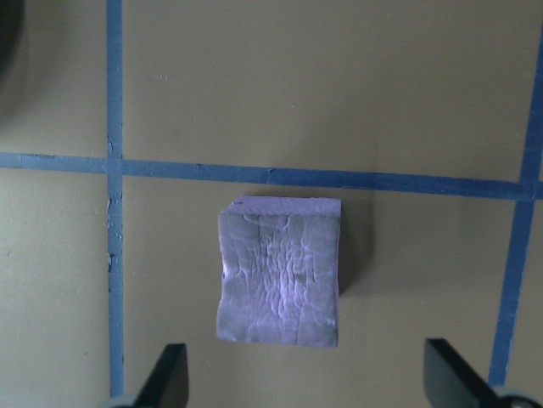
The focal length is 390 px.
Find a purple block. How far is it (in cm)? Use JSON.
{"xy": [280, 272], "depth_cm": 16.9}
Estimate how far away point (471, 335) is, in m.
0.225
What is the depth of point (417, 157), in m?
0.213
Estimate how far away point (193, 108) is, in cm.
22.6
